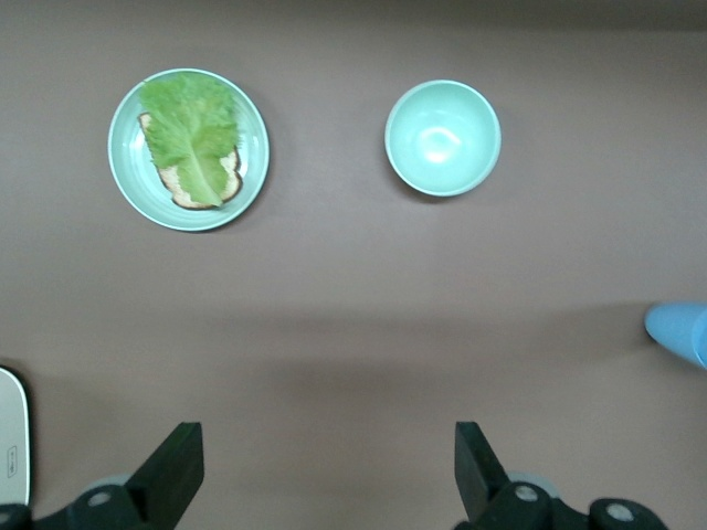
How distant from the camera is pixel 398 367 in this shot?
1.910ft

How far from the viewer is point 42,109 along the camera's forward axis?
0.55 m

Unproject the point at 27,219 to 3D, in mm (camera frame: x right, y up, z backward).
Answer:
(-437, 67, -561)

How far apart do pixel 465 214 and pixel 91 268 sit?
0.50 metres

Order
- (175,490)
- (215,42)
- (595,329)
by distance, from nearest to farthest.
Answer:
(175,490) < (215,42) < (595,329)

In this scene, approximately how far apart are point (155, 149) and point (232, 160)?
96 mm

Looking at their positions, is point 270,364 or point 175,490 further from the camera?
point 270,364

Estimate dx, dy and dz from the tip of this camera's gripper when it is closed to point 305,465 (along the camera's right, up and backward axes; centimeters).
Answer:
(-6.2, -21.0, -43.0)

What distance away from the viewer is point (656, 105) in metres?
0.55

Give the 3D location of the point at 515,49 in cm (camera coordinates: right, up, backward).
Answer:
(20.4, 28.4, -54.6)

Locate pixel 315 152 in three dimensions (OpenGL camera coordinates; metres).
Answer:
(-0.054, 0.152, -0.556)

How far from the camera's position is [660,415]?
0.59m

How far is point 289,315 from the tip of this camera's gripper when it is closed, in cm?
41.8

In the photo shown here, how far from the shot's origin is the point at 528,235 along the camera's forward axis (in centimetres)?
56.8

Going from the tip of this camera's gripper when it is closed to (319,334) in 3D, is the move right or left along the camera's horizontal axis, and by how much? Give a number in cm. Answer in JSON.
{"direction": "left", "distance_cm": 4.0}

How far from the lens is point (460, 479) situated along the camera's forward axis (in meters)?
0.14

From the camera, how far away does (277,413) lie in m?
0.59

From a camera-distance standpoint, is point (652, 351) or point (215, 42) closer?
point (215, 42)

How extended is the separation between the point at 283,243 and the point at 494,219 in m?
0.28

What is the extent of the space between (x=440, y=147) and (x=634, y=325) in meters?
0.36

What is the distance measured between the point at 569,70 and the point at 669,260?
0.942ft

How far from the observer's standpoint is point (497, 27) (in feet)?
1.78

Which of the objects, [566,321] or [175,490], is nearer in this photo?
[175,490]

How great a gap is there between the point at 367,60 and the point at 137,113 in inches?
11.79

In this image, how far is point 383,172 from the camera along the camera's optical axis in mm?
559

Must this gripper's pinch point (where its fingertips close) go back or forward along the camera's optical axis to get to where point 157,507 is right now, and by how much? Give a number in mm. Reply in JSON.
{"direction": "back", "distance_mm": 47}

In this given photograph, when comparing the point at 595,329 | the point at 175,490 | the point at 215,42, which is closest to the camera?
the point at 175,490
